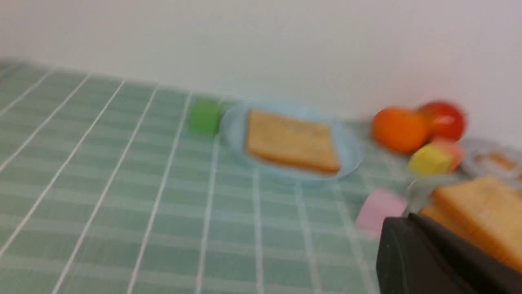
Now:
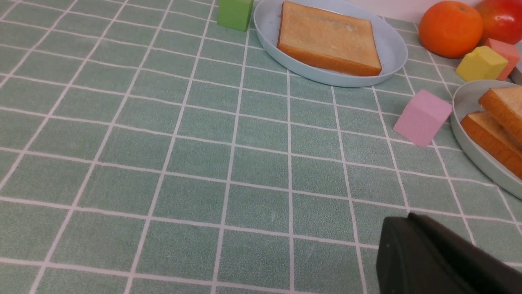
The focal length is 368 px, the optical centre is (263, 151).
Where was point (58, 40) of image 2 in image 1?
[34, 151]
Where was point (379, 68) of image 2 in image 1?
[337, 168]
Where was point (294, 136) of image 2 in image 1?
[260, 237]
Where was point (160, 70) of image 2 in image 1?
[132, 176]
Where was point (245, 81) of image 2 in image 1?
[214, 183]
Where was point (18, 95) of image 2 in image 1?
out of view
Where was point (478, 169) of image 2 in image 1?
hidden
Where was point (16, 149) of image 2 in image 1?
out of view
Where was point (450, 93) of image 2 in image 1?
[403, 188]
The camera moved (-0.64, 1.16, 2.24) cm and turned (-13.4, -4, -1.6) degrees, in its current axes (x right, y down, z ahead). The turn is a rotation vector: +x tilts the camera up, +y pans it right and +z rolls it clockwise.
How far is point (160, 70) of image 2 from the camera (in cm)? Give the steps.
Same point in image 1: (132, 176)
Lens distortion: small
With the camera's turn undone = (132, 176) rotated by (13.4, 4, 1.6) degrees = (160, 86)
Disparity in y = 86 - 70 = 16 px
Pixels from centre = 86 - 151 = -65 px
Depth = (focal length * move down - pixels from centre * move ahead) / disparity = (368 * 1.16 - (-65) * 2.24) / 16 = (426.88 - (-145.6)) / 16 = 572.48 / 16 = 35.8 cm
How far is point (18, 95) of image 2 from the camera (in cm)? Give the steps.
Same point in image 1: out of view, so can't triangulate
Depth by eye: about 29.1 cm
